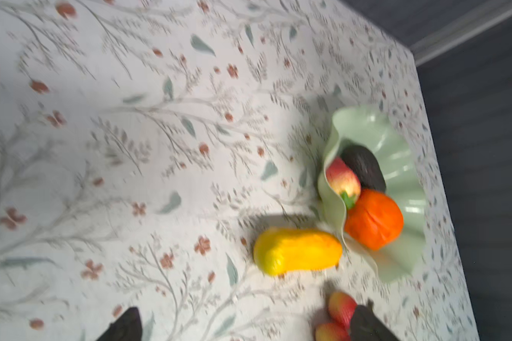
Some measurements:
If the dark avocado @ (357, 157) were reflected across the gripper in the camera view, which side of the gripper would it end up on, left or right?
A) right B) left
B
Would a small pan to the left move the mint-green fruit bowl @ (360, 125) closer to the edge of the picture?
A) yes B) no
A
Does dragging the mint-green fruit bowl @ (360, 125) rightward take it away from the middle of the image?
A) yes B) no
A
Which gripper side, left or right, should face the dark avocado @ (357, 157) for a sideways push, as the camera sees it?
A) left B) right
B
